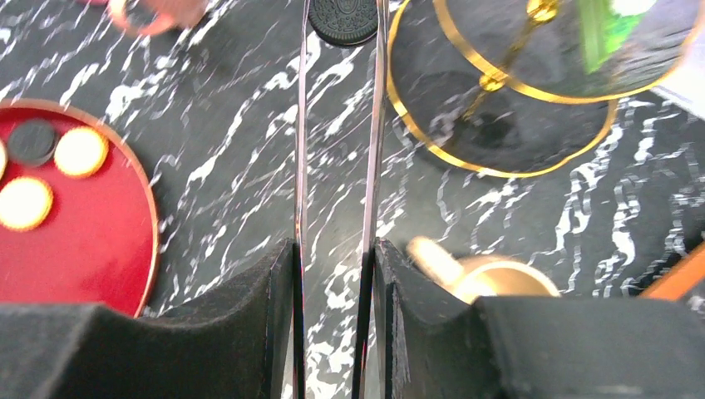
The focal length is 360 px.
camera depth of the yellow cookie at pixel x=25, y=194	13.8 inches
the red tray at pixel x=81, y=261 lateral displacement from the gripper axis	10.1 inches left
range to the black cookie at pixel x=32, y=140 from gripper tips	15.3 inches
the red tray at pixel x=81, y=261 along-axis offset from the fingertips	4.0 inches
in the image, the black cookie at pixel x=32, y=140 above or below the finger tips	above
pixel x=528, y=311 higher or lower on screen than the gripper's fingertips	lower
